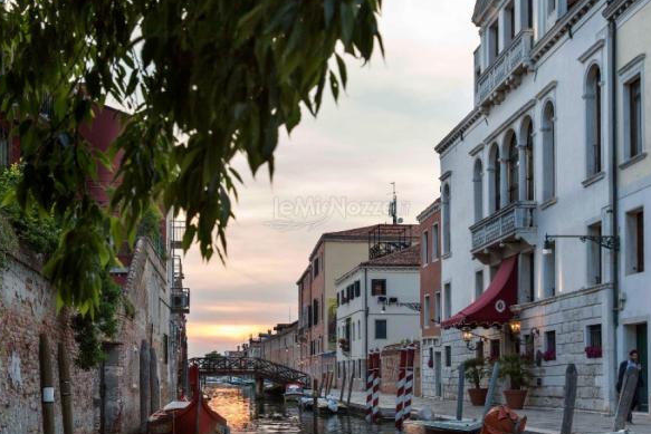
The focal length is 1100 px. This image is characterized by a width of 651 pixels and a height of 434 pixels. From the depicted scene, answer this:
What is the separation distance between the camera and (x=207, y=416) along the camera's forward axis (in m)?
19.8

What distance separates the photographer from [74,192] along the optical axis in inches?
185

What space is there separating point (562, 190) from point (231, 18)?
71.6 feet

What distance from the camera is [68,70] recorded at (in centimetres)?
488

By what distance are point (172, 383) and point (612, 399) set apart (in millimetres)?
24588

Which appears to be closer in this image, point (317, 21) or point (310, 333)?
point (317, 21)

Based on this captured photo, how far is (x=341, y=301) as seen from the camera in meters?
62.3

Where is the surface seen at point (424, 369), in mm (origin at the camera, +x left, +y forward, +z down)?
(-3397, 37543, 5228)

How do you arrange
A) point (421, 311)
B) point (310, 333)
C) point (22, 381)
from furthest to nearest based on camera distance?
1. point (310, 333)
2. point (421, 311)
3. point (22, 381)

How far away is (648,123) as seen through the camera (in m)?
19.8

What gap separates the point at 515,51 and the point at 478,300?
21.1 ft

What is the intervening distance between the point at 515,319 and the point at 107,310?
1265 centimetres

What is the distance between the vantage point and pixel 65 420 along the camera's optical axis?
13.0 meters

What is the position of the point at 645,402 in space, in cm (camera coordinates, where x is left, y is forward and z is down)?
(-591, 2022, 342)

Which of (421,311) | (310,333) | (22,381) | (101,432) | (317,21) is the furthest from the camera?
(310,333)

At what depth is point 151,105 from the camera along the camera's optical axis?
13.2 feet

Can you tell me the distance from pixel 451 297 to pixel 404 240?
29397 mm

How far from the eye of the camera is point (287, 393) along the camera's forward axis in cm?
5220

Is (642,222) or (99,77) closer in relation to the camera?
(99,77)

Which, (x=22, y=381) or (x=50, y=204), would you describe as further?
(x=22, y=381)

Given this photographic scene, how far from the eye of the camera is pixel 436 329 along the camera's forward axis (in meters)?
36.8

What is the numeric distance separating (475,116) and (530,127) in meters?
4.64

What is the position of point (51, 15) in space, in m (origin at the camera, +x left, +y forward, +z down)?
(1.21, 4.86, -0.89)
